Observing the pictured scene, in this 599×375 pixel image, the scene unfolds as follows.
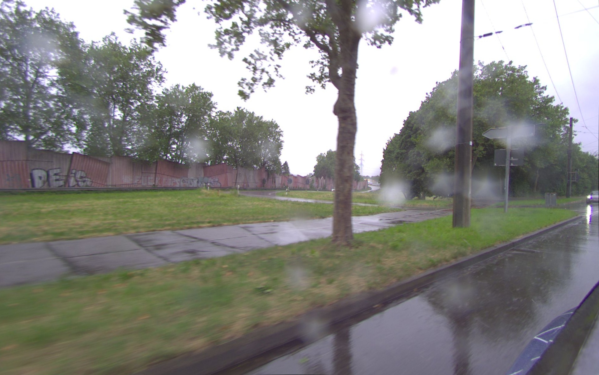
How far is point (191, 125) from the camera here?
155ft

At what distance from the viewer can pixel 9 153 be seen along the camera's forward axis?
28892mm

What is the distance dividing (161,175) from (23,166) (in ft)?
55.5

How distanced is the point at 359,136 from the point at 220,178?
54.8 metres

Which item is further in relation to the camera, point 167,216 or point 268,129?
point 268,129

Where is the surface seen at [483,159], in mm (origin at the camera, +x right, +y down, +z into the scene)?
(24157, -3028, 39726)

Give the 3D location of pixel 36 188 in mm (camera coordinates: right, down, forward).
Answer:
(-25170, 463, 30089)

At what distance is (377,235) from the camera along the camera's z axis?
8.49 meters

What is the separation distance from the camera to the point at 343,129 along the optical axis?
636cm

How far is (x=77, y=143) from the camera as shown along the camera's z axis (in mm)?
34606

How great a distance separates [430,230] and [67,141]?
43034mm

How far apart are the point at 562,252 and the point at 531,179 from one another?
197ft

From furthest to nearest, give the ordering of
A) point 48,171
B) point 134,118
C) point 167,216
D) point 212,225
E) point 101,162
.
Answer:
point 134,118 > point 101,162 > point 48,171 > point 167,216 > point 212,225

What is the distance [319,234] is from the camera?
9.23 m

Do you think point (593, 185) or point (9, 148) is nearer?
point (9, 148)

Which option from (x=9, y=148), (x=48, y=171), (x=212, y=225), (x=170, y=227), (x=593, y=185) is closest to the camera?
(x=170, y=227)

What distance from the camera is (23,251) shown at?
6202 millimetres

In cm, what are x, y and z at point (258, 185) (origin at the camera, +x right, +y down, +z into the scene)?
(-875, 25, 7297)

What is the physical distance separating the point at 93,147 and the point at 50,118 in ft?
28.3

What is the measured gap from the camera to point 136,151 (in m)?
40.4

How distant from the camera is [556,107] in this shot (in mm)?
47925

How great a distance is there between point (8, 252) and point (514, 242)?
11.5 meters

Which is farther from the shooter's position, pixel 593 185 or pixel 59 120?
pixel 593 185
